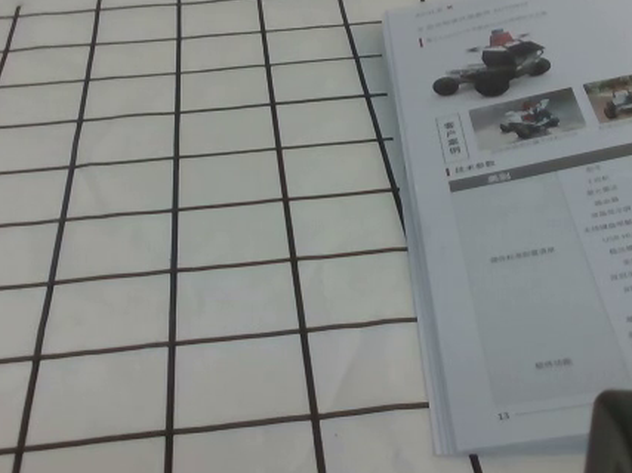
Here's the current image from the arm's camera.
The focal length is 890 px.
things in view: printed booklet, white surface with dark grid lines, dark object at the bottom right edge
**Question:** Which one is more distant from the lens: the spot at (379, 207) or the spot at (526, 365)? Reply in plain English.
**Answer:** Measured from the camera, the farther of the spot at (379, 207) and the spot at (526, 365) is the spot at (379, 207).

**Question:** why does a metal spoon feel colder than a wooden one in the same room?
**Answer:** metal conducts heat away from your hand faster than wood does.

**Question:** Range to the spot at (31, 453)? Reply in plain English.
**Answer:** The spot at (31, 453) is at a depth of 30 centimeters.

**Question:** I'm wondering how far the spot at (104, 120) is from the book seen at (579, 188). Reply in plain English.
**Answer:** Straight-line distance, the book seen at (579, 188) to the spot at (104, 120): 23 centimeters.

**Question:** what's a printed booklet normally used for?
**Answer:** it's normally used for reading and looking up information.

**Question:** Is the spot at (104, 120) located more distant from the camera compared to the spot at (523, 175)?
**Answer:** Yes

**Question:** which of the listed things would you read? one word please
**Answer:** booklet

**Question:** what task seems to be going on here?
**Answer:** maybe picking up or moving the printed pages

